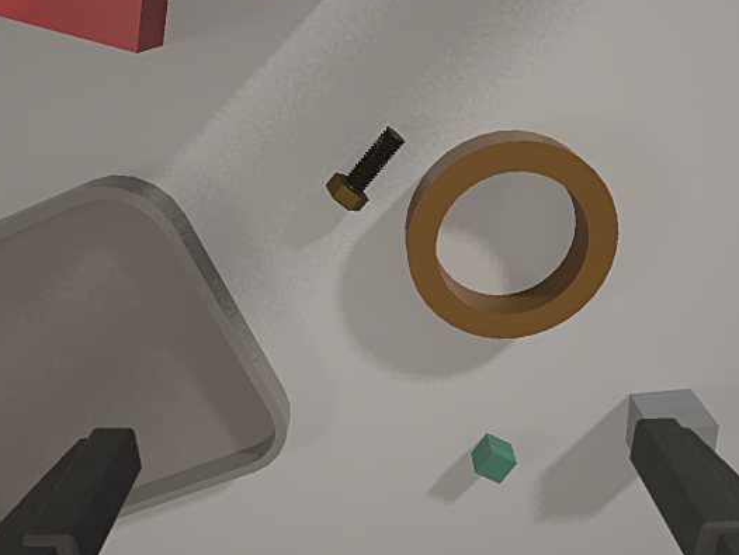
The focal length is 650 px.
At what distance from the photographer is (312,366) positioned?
380 mm

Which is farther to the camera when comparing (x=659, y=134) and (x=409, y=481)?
(x=409, y=481)

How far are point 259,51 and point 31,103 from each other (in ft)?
0.372

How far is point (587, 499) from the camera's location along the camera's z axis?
16.53 inches

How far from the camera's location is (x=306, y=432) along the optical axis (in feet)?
1.308

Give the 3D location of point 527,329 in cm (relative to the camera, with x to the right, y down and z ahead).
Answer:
(8.4, 2.8, 34.1)

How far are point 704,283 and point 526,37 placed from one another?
0.554ft

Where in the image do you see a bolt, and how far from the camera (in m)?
[364,172], 0.319 m

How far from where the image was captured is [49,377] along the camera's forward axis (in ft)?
1.247

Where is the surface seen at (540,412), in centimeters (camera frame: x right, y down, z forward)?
(10.4, 8.2, 39.2)

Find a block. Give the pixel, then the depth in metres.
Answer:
(493,458), 0.384 metres

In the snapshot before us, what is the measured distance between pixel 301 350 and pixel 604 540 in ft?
0.820

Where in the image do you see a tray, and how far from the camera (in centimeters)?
(93, 354), 37.4 centimeters

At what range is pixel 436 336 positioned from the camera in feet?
1.217

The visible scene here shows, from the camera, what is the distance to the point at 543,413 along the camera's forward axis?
15.44 inches

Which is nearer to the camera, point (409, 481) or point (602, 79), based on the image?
point (602, 79)

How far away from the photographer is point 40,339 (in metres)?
0.370

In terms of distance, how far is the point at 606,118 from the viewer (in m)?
0.321

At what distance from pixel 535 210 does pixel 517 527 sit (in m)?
0.223
